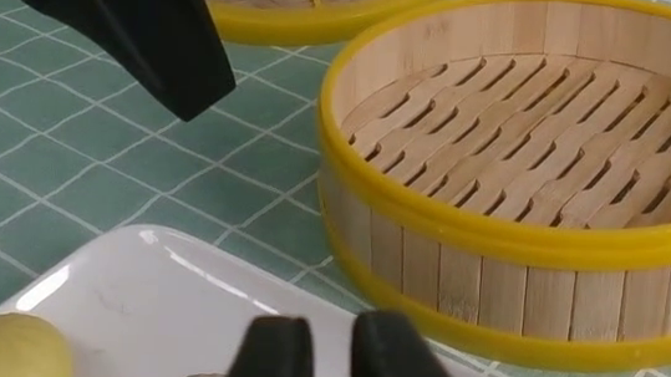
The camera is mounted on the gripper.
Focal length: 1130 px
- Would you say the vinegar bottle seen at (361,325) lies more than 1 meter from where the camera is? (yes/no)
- Not in the image.
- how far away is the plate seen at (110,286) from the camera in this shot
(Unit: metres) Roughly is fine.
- Roughly 0.51 meters.
